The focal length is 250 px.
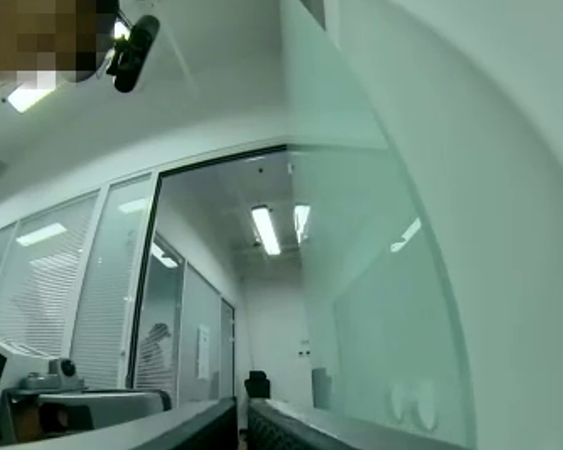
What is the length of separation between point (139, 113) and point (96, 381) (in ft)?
7.140

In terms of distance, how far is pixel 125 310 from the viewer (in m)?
1.054

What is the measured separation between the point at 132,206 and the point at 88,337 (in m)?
0.834

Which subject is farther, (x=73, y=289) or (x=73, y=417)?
(x=73, y=289)

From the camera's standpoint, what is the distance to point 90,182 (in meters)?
1.654

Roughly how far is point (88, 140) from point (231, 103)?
148.9 centimetres

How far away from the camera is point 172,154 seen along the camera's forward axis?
1613 mm

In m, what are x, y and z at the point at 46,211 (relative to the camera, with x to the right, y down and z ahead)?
(-1.966, -0.199, 1.637)

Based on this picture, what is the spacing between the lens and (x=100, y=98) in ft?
7.585

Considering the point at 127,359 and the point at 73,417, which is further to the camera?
the point at 127,359

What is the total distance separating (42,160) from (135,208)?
6.491 ft

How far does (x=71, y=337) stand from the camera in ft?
3.290

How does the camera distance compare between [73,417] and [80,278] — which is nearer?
[73,417]

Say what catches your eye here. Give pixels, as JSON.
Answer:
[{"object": "door", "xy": [386, 275]}]

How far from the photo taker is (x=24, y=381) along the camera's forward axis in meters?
0.235

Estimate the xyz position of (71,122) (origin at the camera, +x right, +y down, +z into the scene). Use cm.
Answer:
(-241.9, -135.0, 239.5)

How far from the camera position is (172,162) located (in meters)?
1.562

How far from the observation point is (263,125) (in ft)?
5.266
